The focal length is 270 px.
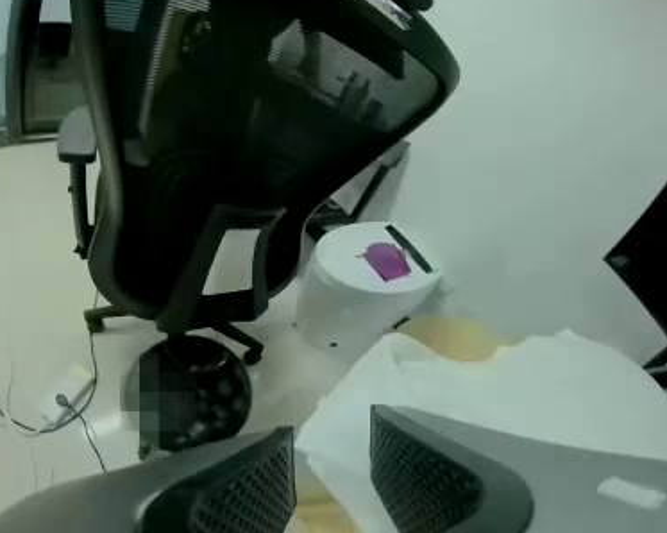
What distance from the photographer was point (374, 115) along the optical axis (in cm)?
40.1

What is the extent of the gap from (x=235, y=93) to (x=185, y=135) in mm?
89

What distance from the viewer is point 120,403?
0.651 m

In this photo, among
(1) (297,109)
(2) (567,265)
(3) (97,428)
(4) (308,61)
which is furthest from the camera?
(2) (567,265)

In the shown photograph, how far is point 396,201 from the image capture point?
1413mm

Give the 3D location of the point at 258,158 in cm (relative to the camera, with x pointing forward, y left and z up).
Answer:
(40.5, 11.8, 17.2)

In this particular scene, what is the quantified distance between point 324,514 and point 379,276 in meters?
0.750

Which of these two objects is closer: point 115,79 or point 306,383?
point 115,79

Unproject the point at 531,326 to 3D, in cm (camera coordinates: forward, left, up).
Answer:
(106.3, -91.3, -26.5)

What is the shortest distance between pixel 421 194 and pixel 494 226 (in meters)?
0.390

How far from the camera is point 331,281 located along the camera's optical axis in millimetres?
895

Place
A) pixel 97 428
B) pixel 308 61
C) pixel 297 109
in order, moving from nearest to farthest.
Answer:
pixel 308 61 → pixel 297 109 → pixel 97 428

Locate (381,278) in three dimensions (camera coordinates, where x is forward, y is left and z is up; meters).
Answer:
(0.967, -0.175, -0.041)

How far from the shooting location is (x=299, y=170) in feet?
1.520

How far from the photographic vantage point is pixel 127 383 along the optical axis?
54.9cm

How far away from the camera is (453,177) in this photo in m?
1.194

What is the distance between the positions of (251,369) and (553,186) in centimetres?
142.9

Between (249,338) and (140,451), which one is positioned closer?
(140,451)

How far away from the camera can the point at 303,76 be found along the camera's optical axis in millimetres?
297

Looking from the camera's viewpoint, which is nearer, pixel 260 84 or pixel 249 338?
pixel 260 84

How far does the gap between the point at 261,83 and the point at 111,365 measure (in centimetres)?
95.3

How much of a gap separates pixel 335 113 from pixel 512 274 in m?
1.109

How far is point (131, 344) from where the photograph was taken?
31.47 inches
